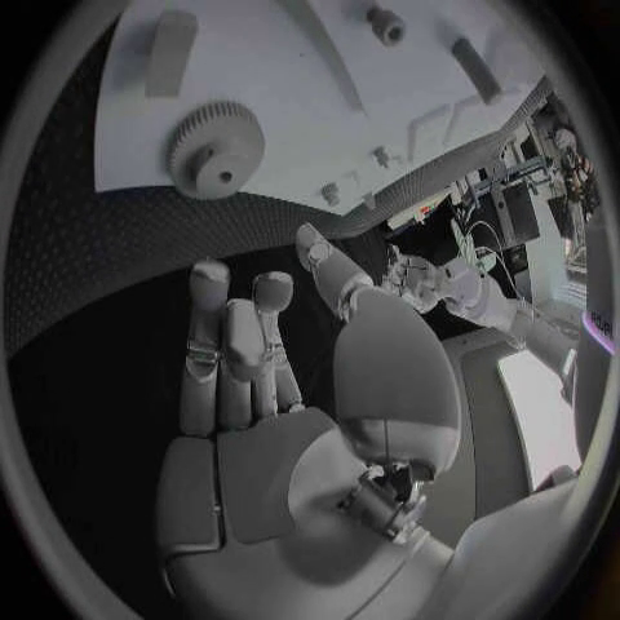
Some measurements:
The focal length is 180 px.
Please report the distance between the lens and the gear @ column 216, row 149. Roughly is fine. Write numbers in words.
Answer: three inches
Please report the distance between the lens and the spot at column 175, row 162. Roughly is fine. Write numbers in words.
Answer: three inches
Please report the distance between the lens and the spot at column 231, row 172. Roughly is fine. Write numbers in words.
Answer: three inches
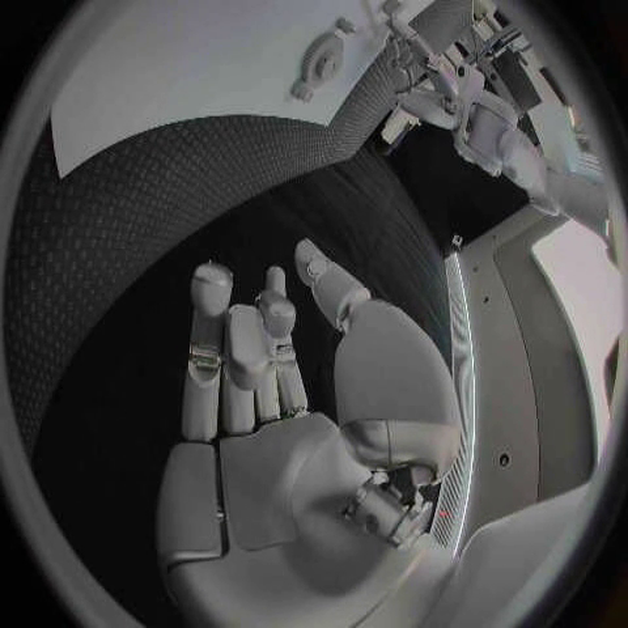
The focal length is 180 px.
Please report the distance between the lens and the spot at column 335, row 242. Roughly is fine. Write numbers in words.
Answer: forty-three inches
Please report the distance between the lens and the spot at column 238, row 153. Roughly is fine. Write numbers in words.
Answer: seven inches
Please report the distance between the lens and the spot at column 339, row 147. Roughly is fine. Write numbers in words.
Answer: seventeen inches
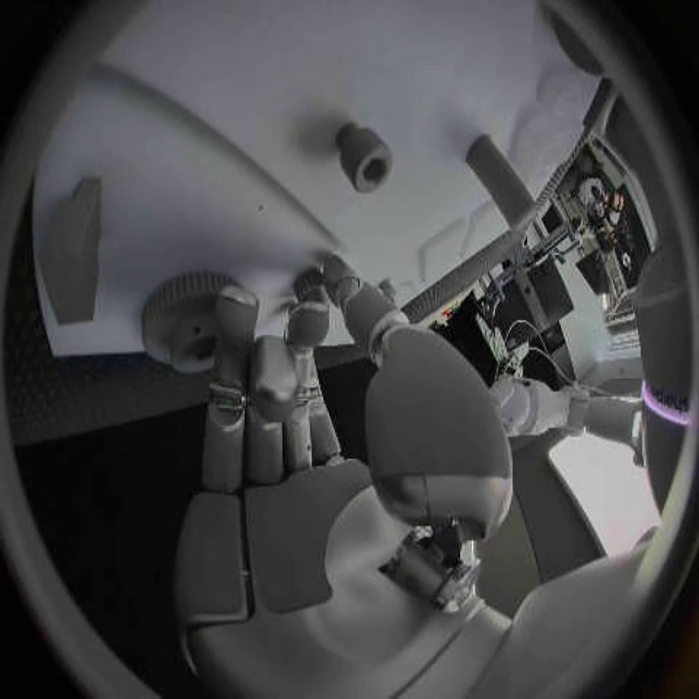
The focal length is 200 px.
Please report the distance between the lens and the toothed gear @ column 178, row 309. Roughly is fine. Write numbers in words.
Answer: three inches
Please report the distance between the lens and the spot at column 370, row 211. Roughly is fine. Write numbers in words.
Answer: three inches
Please report the distance between the lens and the spot at column 195, row 331. Roughly is fine. Write numbers in words.
Answer: three inches
